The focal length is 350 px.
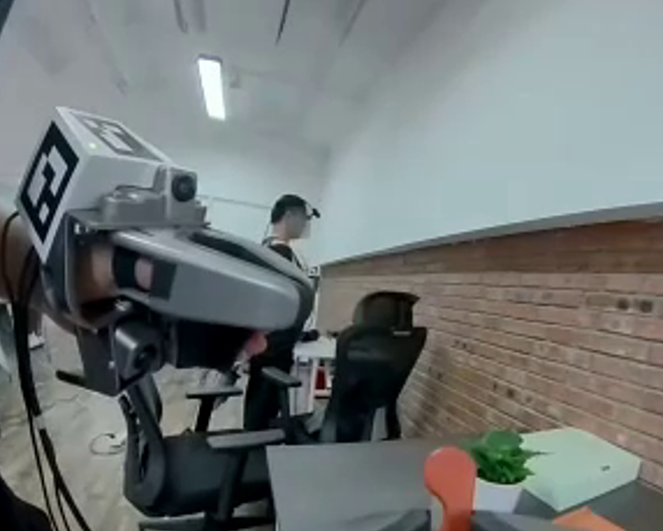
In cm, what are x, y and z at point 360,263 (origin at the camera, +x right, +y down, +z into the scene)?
(24.8, -2.3, 311.9)

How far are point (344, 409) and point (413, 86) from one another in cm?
207.1

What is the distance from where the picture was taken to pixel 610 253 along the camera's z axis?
0.780 m

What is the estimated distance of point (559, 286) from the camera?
948mm

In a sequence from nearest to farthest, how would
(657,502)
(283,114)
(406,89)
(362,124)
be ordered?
(657,502)
(406,89)
(362,124)
(283,114)

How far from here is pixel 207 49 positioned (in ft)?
10.521

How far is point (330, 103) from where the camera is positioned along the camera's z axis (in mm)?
3877

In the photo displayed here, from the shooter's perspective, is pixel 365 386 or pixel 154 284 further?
pixel 365 386

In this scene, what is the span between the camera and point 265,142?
188.96 inches

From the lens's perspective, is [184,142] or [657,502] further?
[184,142]

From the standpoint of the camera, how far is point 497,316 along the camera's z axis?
1230 mm

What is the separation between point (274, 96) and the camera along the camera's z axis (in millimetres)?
3902

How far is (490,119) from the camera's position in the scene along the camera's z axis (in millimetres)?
1302

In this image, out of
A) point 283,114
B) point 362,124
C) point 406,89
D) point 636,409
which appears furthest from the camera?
point 283,114

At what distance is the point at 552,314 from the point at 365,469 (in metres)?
0.762

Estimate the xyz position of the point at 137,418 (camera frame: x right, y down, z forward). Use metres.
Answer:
(-0.600, 0.420, 0.981)

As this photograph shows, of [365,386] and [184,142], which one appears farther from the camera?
[184,142]

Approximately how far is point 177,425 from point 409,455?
2506 mm

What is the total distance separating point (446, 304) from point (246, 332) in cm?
151.3

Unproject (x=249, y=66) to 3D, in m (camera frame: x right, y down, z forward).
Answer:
(-0.857, -1.912, 3.387)

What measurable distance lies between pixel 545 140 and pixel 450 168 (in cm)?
60.6

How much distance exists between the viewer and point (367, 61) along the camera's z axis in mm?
3009

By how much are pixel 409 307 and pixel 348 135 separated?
3.011m
